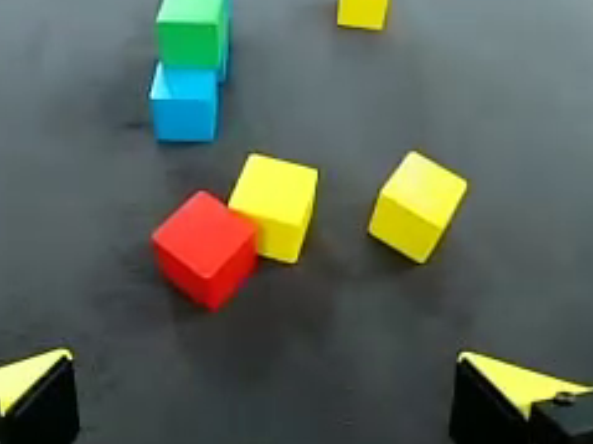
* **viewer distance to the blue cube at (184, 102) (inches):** 10
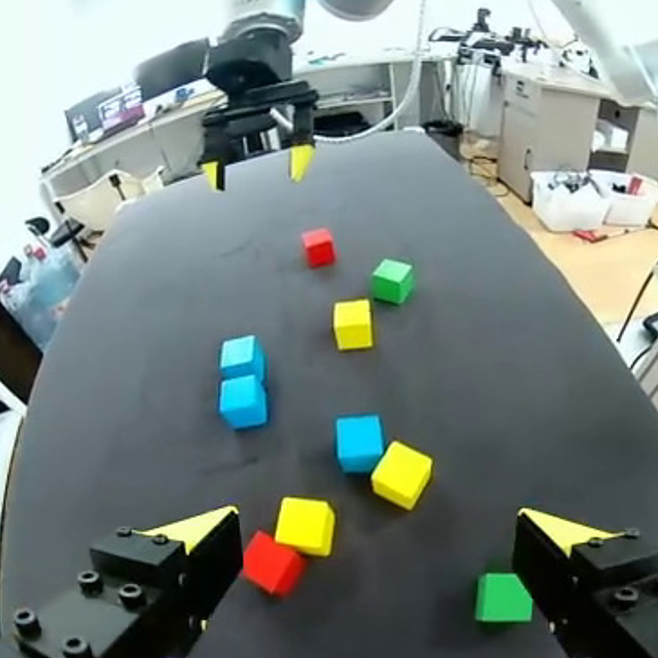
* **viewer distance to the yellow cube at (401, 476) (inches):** 9
